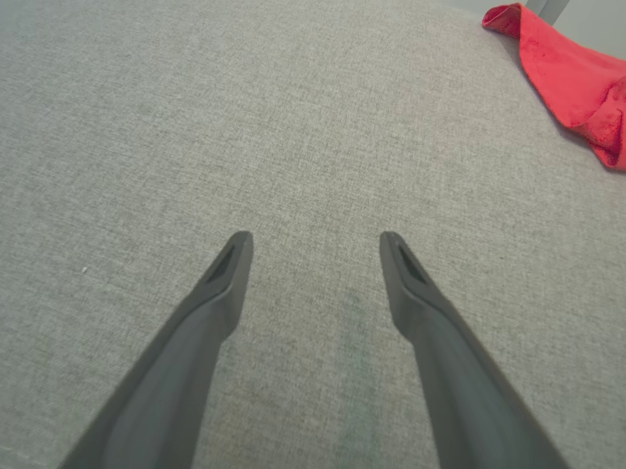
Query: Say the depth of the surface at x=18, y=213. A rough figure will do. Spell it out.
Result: Five inches
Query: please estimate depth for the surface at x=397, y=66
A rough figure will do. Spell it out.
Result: Eight inches
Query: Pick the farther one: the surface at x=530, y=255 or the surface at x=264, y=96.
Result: The surface at x=264, y=96
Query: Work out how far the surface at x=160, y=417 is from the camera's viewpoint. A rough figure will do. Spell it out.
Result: Two inches
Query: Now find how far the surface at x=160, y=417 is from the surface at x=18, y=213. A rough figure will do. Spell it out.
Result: Five inches
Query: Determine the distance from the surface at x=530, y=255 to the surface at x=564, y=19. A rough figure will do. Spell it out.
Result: Twenty-seven inches
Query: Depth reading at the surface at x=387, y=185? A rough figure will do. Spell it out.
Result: Six inches
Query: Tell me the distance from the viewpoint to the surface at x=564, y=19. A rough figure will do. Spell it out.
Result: Twenty-two inches
